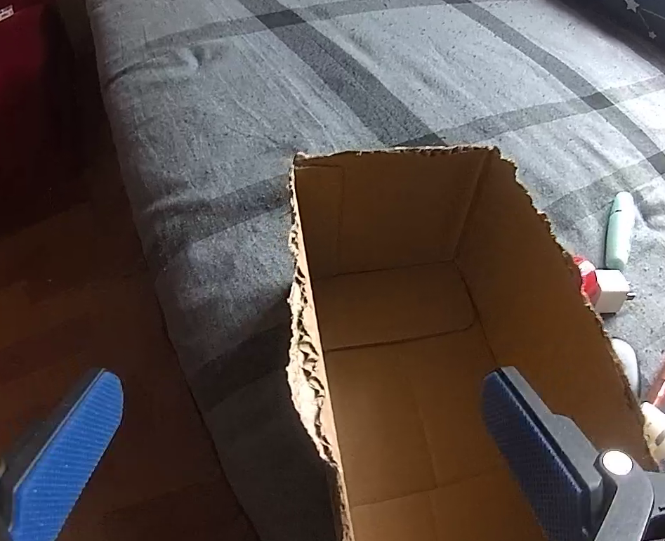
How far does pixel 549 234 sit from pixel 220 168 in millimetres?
258

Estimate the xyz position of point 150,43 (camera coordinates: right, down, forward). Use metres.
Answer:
(-0.231, -0.293, 0.466)

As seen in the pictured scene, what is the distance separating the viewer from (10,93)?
0.782 metres

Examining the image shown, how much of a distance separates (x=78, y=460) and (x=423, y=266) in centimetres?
24.5

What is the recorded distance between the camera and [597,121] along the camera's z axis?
16.64 inches

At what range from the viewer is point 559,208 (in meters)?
0.339

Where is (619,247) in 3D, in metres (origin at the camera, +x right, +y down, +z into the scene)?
(0.243, -0.016, 0.306)

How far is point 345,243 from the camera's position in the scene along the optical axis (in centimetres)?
26.2

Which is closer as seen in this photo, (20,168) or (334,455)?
(334,455)

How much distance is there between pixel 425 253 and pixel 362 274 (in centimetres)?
4.4

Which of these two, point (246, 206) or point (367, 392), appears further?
point (246, 206)

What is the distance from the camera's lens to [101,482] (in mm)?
695

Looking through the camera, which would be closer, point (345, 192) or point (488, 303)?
point (345, 192)

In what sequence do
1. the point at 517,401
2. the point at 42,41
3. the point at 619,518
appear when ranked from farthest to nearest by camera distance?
the point at 42,41 → the point at 517,401 → the point at 619,518

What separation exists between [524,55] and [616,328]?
397 millimetres

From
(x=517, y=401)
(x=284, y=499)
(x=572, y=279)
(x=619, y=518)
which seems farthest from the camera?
(x=284, y=499)

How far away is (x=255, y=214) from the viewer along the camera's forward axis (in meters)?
0.315

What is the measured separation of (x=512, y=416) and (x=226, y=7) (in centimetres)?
62.6

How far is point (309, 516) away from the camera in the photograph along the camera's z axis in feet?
0.690

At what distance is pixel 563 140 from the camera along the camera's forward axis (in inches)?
15.52

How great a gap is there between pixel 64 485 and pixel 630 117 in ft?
2.052

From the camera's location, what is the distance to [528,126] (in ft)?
1.309

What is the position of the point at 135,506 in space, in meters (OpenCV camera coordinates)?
(-0.367, 0.462, 0.682)
